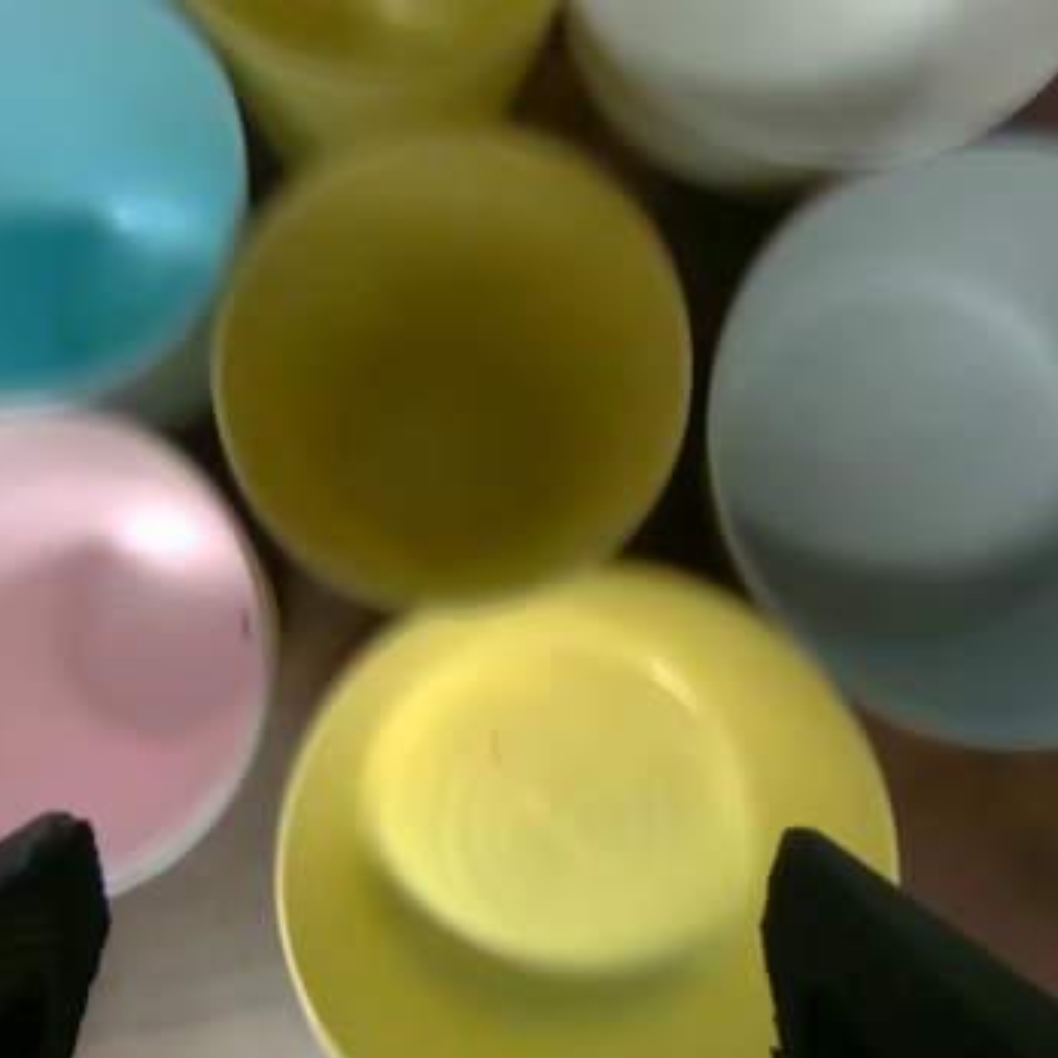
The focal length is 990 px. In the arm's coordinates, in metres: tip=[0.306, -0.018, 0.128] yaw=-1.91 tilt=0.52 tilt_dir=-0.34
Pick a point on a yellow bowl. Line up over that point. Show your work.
Yellow bowl: pixel (500, 831)
Spot straight below the gripper: (420, 746)
Offset right in the image ≈ 0.019 m
Offset up in the image ≈ -0.020 m
Image right, in the arm's axes = (cos(yaw), sin(yaw)) = (cos(-1.91), sin(-1.91)) = (-0.333, -0.943)
Image up, in the arm's axes = (-sin(yaw), cos(yaw)) = (0.943, -0.333)
Move = offset right × image right + offset up × image up = 0.019 × (-0.333, -0.943) + (-0.020) × (0.943, -0.333) = (-0.025, -0.011) m
New position = tip + move = (0.306, -0.018) + (-0.025, -0.011) = (0.281, -0.029) m
Distance to move = √((-0.025)² + (-0.011)²) = 0.027 m
Lined up before moving (within 0.02 m)? 0.027 ≥ 0.02, so no
